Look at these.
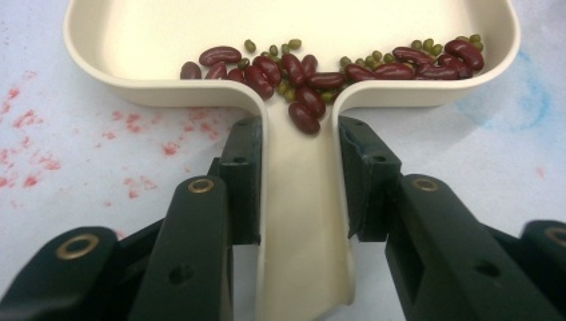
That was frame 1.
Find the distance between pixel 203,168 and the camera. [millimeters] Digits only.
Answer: 116
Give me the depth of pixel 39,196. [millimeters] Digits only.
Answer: 112
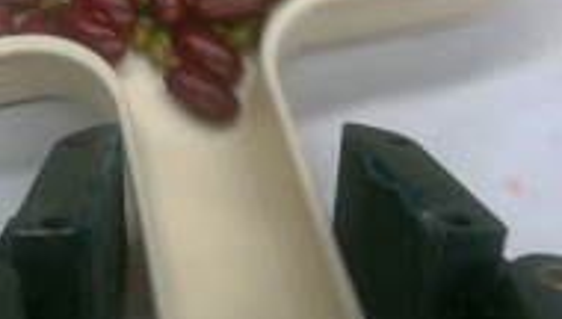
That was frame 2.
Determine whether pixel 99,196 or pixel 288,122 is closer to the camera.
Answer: pixel 99,196
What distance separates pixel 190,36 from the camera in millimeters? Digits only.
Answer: 111
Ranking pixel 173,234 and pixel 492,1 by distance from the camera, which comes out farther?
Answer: pixel 492,1
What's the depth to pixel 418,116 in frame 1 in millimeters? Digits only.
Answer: 125
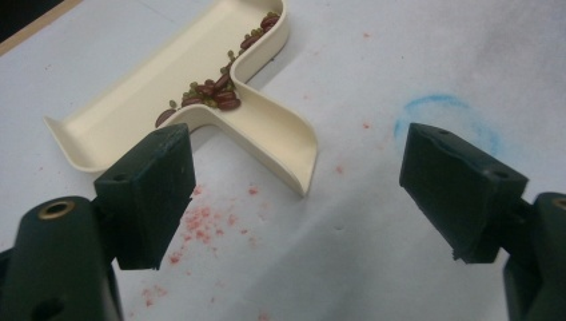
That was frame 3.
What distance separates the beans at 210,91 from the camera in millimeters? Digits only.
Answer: 189
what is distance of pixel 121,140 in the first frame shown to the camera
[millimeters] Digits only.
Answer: 120
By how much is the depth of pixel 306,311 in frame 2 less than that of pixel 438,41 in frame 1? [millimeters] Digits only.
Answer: 24
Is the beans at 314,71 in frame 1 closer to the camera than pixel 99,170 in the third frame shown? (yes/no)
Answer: Yes
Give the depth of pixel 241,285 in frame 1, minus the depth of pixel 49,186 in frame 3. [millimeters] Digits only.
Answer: -98
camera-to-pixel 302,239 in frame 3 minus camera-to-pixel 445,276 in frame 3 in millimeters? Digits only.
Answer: 21
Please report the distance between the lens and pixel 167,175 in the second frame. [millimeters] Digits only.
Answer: 106
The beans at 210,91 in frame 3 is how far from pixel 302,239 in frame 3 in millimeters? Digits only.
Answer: 114
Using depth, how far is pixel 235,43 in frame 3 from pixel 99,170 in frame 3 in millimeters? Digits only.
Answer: 129
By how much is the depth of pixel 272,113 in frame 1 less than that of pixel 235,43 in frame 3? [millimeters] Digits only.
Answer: 109
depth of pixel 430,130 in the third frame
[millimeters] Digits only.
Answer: 90
